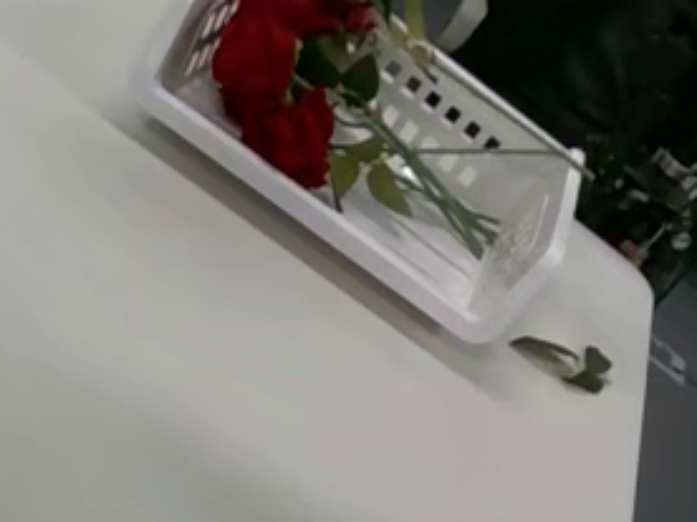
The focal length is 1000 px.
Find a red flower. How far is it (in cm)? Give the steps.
Location: (299, 142)
Endpoints: (243, 138), (329, 138)
Apparent size = 329 - 243 = 86 px
Actual size ≈ 7.2 cm
Depth = focal length · actual size / apparent size = 1000 · 7.2 / 86 = 83.7 cm
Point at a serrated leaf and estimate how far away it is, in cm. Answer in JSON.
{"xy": [385, 185], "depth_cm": 89.0}
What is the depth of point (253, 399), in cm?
66.2
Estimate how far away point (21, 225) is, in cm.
64.6
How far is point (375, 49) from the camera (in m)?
0.974
